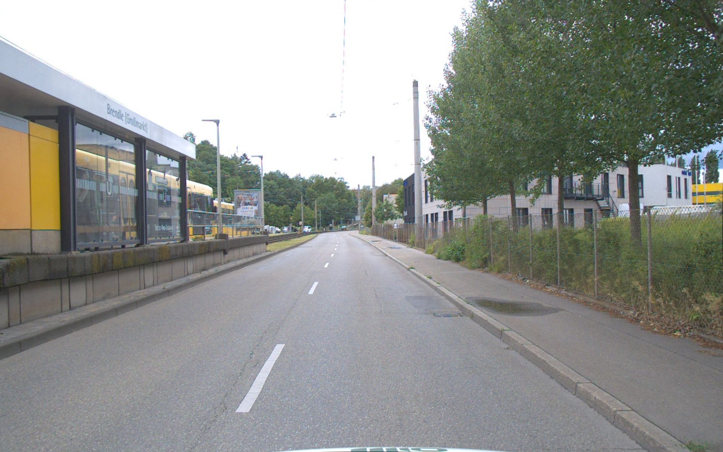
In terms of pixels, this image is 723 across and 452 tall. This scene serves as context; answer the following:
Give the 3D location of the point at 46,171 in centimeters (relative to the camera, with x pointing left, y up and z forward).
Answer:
(504, 77, 953)

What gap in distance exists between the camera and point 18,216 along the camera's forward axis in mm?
8669

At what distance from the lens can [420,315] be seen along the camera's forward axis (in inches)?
424

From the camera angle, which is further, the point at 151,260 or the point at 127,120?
the point at 151,260

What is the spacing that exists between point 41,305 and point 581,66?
9427 millimetres

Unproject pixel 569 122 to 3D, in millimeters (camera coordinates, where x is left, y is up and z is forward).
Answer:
(-4485, 2116, 13519)

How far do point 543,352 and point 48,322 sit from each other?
6.70m

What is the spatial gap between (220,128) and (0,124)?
46.0ft

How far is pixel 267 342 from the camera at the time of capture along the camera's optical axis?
317 inches

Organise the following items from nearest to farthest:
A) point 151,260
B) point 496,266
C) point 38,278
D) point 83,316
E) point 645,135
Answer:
point 38,278 → point 83,316 → point 645,135 → point 151,260 → point 496,266

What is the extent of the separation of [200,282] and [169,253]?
1472mm

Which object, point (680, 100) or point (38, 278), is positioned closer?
point (680, 100)

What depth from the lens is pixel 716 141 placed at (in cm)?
977

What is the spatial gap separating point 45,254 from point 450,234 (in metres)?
20.0

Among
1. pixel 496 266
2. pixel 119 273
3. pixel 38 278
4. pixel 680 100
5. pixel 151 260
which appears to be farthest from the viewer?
pixel 496 266

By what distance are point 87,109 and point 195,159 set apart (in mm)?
7280

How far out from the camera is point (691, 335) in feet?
25.0

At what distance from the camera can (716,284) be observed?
7.77 meters

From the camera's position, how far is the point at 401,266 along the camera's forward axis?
23.7m

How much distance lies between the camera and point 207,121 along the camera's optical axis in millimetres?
22070

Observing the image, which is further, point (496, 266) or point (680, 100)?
point (496, 266)

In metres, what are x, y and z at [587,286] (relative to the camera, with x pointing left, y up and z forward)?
(-4.36, -1.20, 12.04)

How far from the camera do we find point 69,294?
974cm
